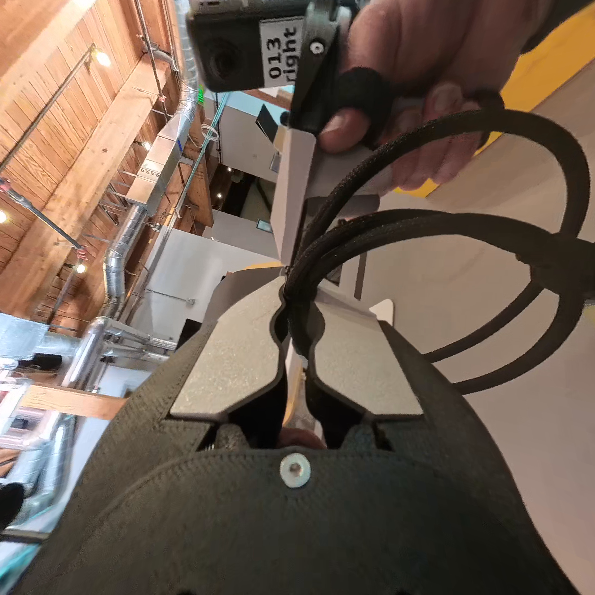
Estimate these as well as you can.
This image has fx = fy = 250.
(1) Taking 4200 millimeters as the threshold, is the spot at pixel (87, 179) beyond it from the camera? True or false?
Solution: false
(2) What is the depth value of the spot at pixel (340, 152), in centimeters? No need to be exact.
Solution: That's 13 centimeters.
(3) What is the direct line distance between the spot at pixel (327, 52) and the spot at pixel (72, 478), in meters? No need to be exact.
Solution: Just about 4.79 meters.
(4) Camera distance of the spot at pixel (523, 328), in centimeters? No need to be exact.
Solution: Roughly 25 centimeters.
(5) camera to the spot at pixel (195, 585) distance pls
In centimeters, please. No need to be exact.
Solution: The spot at pixel (195, 585) sits about 4 centimeters away.
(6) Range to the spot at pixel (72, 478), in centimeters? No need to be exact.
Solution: 314 centimeters, roughly.
